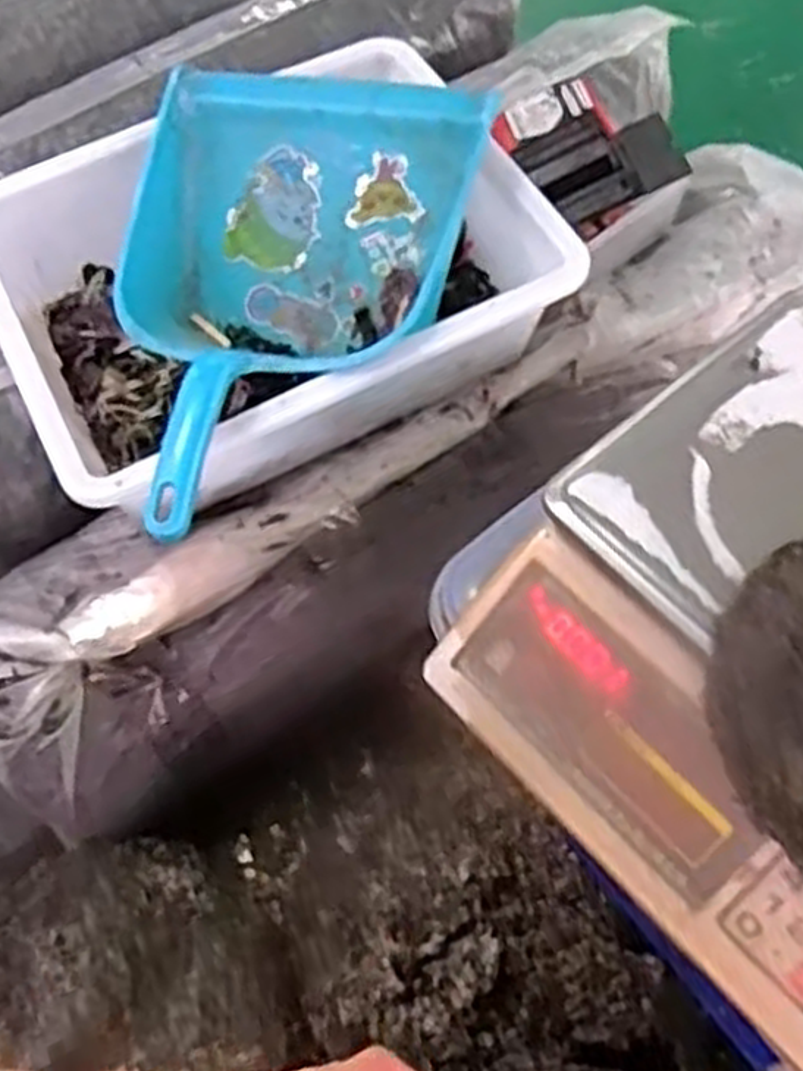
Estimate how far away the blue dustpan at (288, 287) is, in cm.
69.9
